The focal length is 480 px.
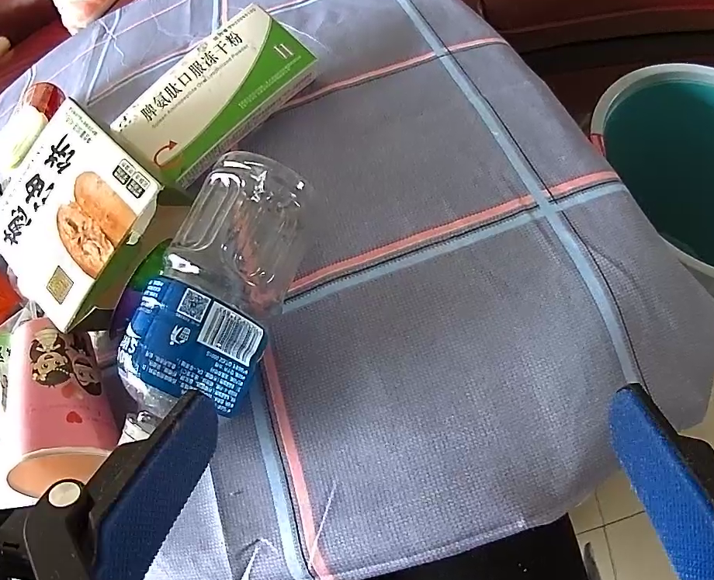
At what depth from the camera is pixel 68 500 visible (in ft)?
0.224

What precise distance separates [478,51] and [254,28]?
163mm

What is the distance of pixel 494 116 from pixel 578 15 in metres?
0.405

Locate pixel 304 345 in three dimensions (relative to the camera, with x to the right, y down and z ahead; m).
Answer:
(-0.026, 0.028, 0.238)

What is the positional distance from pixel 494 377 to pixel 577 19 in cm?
55.5

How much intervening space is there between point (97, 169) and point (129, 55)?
1.103ft

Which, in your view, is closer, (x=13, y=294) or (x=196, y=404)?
(x=196, y=404)

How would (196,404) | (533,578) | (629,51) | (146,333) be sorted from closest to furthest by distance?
(196,404) < (146,333) < (533,578) < (629,51)

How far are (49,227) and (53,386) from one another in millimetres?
85

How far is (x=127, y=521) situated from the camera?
0.235 ft

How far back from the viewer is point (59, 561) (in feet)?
0.176

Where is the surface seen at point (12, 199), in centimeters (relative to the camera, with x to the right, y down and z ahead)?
(-20.6, -4.8, 22.5)

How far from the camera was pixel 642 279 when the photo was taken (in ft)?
0.675

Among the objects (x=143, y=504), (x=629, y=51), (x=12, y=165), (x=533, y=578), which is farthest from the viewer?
(x=629, y=51)

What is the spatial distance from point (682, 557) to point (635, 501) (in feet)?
2.100

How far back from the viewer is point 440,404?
0.208 metres

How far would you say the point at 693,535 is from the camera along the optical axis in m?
0.059

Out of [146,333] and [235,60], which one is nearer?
[146,333]

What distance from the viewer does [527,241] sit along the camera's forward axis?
0.230 meters

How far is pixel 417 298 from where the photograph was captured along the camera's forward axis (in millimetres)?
233

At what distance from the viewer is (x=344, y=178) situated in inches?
11.01

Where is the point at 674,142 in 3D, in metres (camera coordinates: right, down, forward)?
(0.320, -0.148, 0.390)

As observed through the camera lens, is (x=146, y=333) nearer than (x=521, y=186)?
Yes
